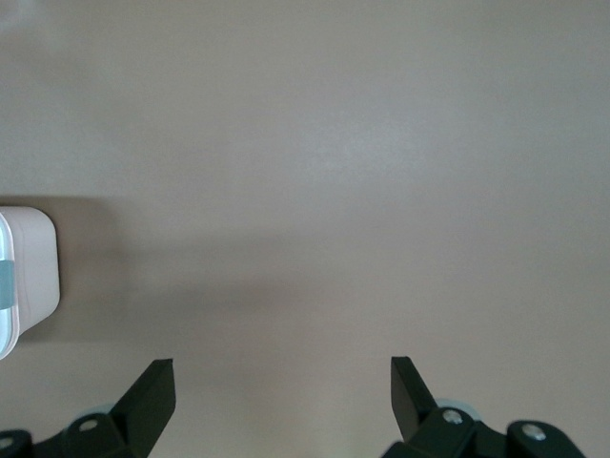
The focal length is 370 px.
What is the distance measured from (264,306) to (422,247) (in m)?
0.295

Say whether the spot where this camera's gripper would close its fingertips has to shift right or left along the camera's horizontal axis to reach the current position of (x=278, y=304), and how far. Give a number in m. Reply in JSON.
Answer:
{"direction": "left", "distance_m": 0.039}

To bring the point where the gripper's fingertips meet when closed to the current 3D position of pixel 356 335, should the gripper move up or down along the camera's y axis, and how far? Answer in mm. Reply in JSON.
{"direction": "down", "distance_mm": 127}

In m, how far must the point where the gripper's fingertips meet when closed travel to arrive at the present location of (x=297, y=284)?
0.484

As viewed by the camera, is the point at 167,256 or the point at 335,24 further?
the point at 167,256

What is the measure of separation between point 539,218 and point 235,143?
53.6cm

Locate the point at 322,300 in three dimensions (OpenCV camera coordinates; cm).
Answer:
(2.7, 12.2, 65.0)

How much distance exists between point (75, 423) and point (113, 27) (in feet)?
2.194

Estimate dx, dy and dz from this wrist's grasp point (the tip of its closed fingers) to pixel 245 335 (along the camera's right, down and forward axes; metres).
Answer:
(-0.099, 0.127, 0.494)

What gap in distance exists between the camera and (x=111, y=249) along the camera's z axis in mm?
639

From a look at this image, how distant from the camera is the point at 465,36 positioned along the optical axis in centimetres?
59.6

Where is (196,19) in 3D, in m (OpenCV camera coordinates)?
(-0.179, -0.341, 0.592)

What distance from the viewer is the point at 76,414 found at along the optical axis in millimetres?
676

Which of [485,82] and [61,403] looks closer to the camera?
[485,82]

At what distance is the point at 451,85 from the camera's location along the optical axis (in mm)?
606

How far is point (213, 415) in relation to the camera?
2.220 ft

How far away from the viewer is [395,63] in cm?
60.1

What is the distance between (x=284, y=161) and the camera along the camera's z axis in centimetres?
62.1

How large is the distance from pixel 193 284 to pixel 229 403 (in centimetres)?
23.0

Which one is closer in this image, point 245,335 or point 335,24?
point 335,24

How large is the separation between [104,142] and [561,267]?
81.9 cm

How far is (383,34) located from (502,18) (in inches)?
7.67

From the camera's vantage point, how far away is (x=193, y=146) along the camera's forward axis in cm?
61.7

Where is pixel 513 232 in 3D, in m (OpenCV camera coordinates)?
(0.357, 0.003, 0.636)

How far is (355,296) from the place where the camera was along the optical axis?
0.649 m
